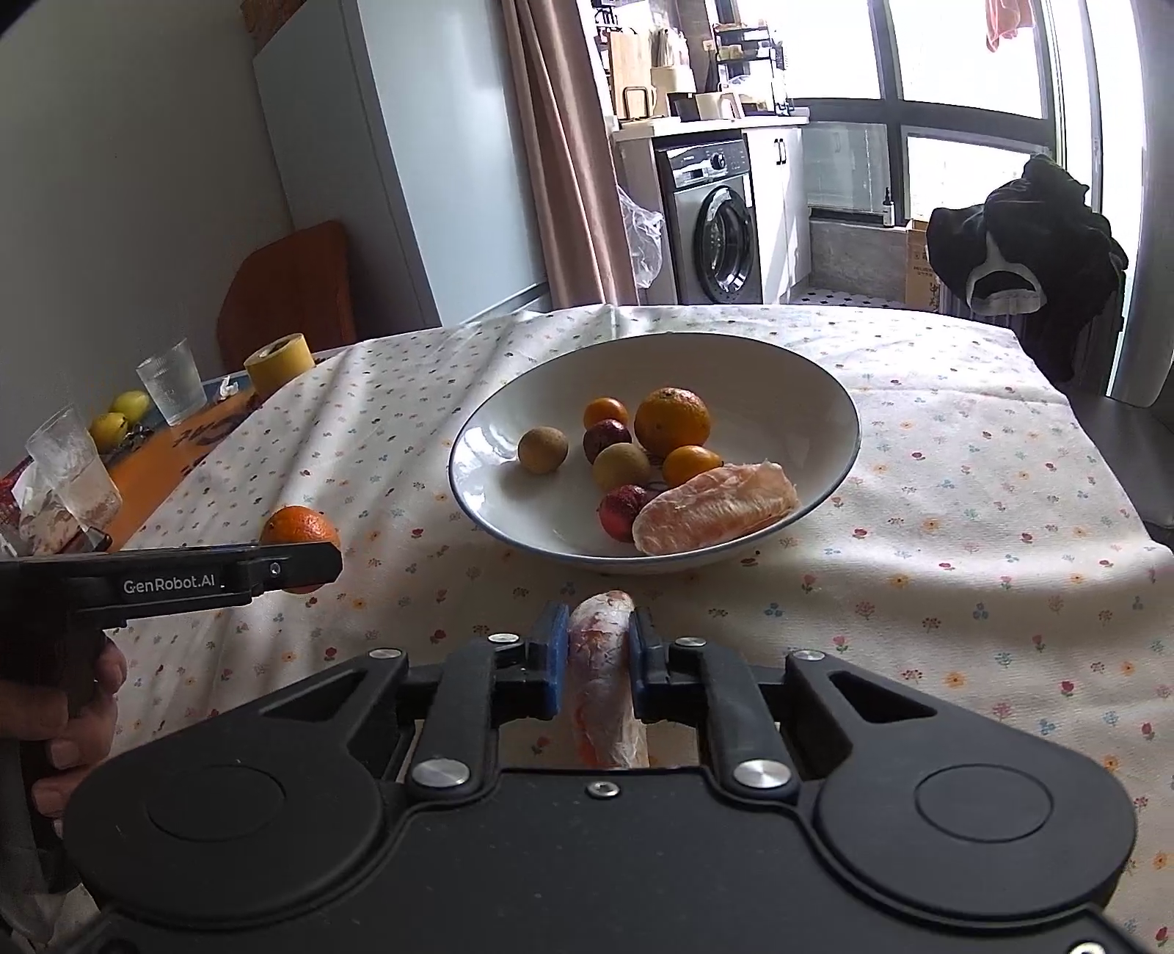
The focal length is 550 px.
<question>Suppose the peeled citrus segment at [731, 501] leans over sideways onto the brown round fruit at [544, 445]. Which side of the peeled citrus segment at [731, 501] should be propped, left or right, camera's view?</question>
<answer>left</answer>
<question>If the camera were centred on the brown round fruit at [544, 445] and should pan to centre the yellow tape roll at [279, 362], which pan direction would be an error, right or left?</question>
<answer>right</answer>
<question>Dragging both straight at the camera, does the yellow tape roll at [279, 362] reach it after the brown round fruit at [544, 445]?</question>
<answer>yes</answer>
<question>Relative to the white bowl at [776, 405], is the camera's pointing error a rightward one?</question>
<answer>no</answer>
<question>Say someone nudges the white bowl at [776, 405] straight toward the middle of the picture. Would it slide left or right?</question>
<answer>left</answer>
